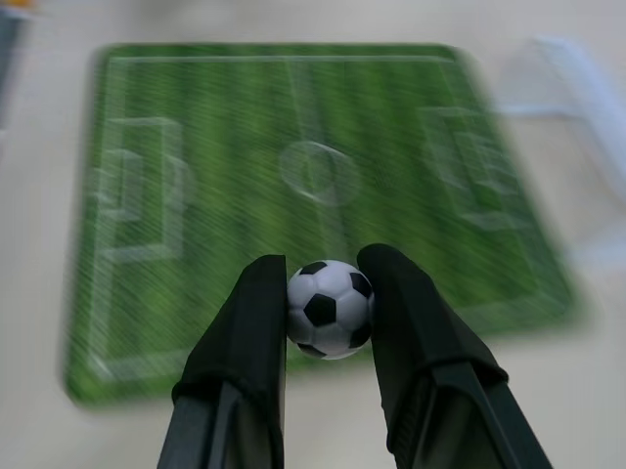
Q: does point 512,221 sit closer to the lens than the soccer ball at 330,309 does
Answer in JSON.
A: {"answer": false}
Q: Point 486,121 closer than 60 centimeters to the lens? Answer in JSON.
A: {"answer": true}
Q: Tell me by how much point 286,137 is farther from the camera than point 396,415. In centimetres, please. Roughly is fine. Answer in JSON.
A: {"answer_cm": 16}
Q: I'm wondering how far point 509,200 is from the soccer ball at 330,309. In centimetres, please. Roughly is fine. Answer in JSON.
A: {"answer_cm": 19}
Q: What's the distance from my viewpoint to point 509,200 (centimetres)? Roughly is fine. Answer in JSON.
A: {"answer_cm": 23}
